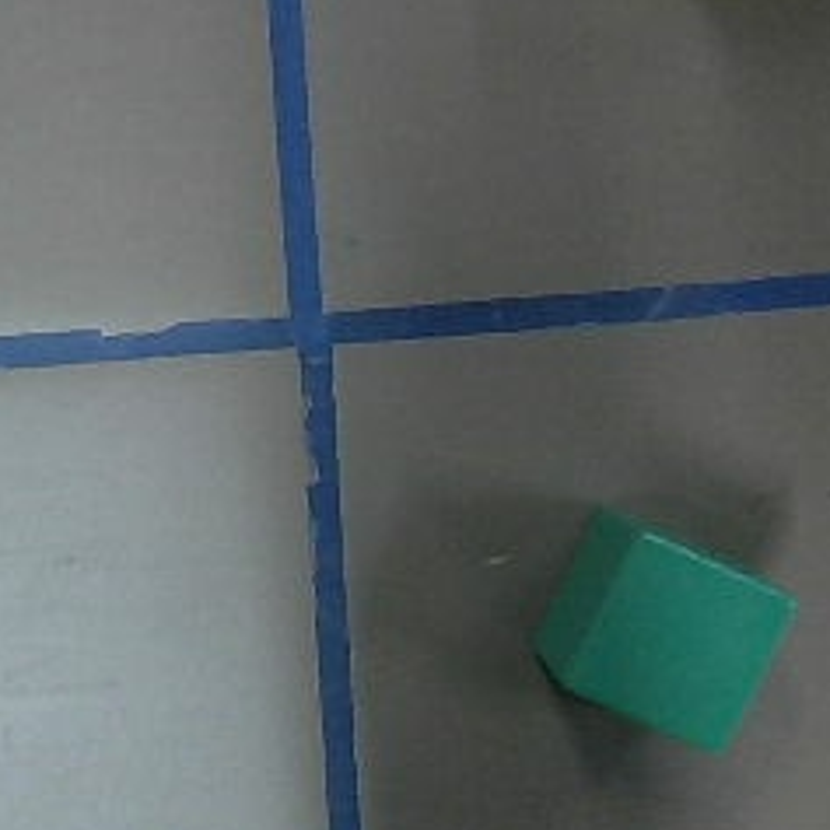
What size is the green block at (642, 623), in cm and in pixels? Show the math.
Real span: about 5.9 cm
Edges: (565, 586), (760, 681)
Span in pixels = sqrt((760 - 565)^2 + (681 - 586)^2) = 217 px
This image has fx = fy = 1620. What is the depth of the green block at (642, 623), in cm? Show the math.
Depth = focal length * real span / span in pixels = 1620 * 5.9 / 217 = 44.0 cm
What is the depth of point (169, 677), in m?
0.51
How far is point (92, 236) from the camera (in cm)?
48.5
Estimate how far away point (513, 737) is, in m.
0.51
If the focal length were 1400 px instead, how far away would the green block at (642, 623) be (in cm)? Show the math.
Depth = focal length * real span / span in pixels = 1400 * 5.9 / 217 = 38.1 cm
